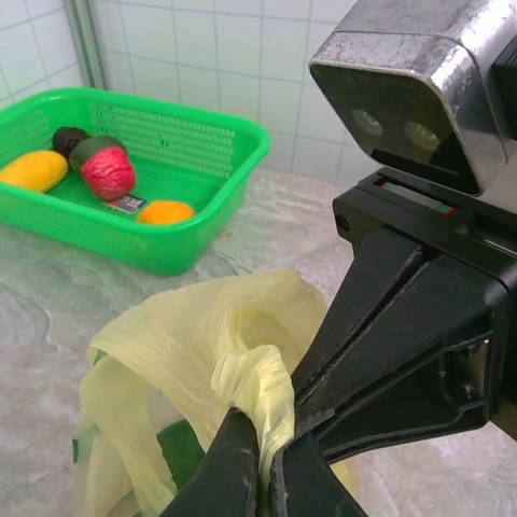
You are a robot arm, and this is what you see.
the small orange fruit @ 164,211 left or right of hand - left
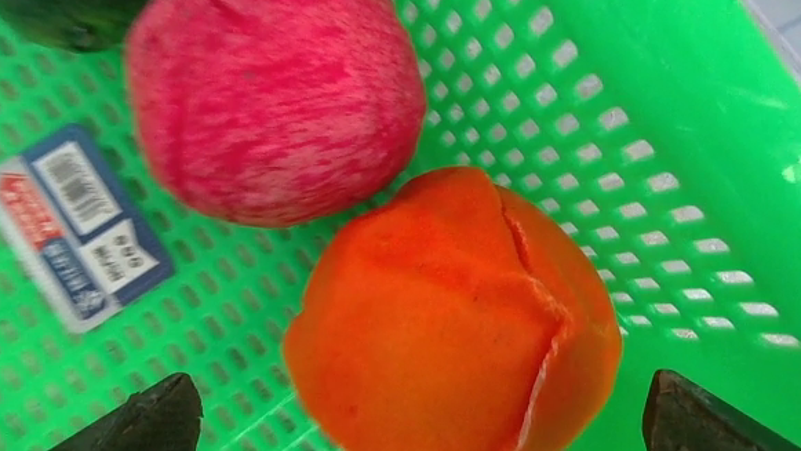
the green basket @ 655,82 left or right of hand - right
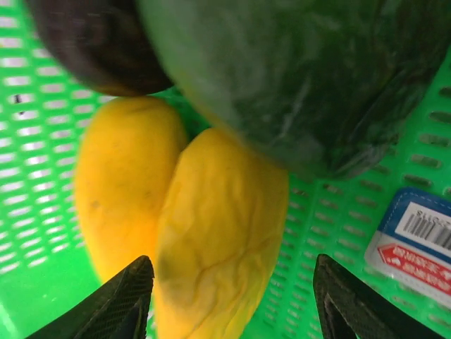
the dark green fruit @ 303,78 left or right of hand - right
